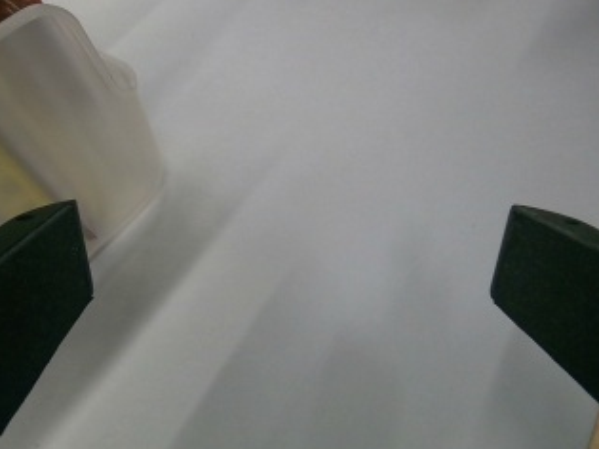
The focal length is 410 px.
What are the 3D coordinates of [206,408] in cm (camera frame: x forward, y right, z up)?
(12.9, -3.0, -5.9)

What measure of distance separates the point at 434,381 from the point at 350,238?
2.22 inches

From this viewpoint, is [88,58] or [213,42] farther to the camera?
[213,42]

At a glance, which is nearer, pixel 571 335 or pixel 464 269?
pixel 571 335

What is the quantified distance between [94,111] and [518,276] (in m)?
0.128

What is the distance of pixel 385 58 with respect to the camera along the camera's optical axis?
219mm

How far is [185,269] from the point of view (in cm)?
15.9

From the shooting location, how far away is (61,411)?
0.435 feet

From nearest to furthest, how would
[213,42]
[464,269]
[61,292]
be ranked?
[61,292], [464,269], [213,42]

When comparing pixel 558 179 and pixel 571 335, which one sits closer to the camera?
pixel 571 335

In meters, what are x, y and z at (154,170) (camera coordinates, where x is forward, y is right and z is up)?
(0.172, -0.062, 0.023)

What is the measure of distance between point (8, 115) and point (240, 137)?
10.5cm

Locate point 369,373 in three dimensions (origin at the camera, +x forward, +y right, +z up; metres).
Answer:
(0.131, 0.022, -0.047)

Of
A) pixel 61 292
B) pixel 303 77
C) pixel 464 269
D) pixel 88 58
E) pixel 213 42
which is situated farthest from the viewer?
pixel 213 42

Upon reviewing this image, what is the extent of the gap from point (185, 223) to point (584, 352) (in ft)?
0.457

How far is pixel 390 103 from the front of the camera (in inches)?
7.82

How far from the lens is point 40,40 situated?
104 mm

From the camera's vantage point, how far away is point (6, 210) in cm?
11.8

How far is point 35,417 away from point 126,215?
0.080m

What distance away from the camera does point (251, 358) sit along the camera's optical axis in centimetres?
13.7

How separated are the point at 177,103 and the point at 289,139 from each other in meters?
0.071

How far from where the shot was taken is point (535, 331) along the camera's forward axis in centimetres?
8.5

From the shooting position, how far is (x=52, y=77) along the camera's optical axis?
0.112m
